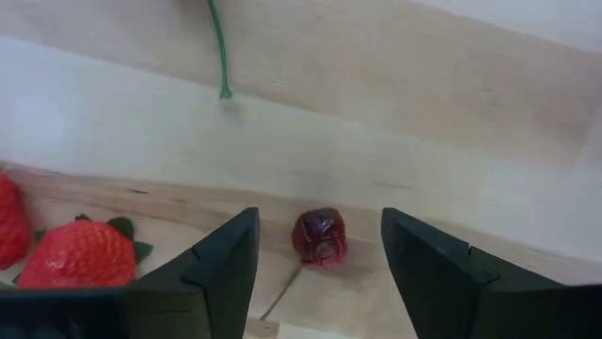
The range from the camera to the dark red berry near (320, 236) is 12 centimeters.
